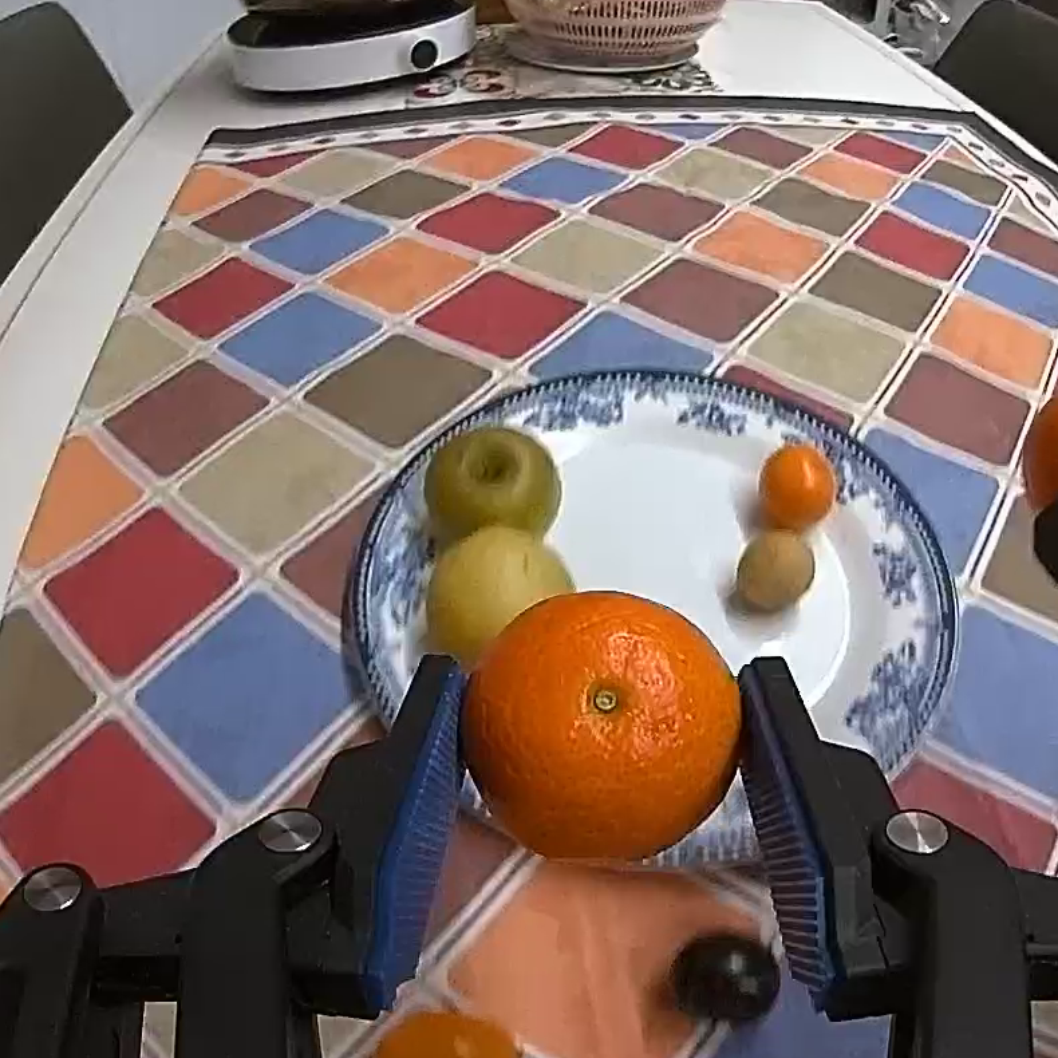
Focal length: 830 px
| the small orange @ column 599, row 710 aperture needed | 3.6 centimeters. |
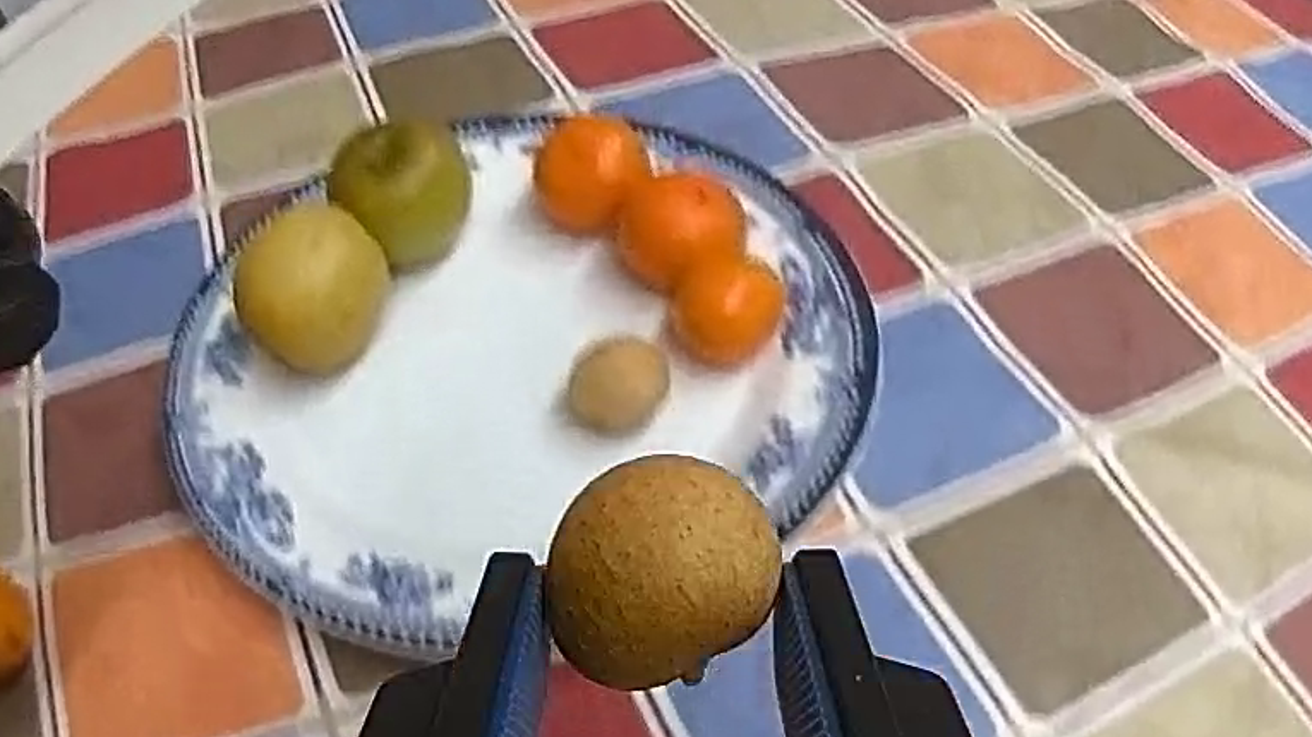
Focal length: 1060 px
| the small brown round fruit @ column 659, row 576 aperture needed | 2.8 centimeters. |
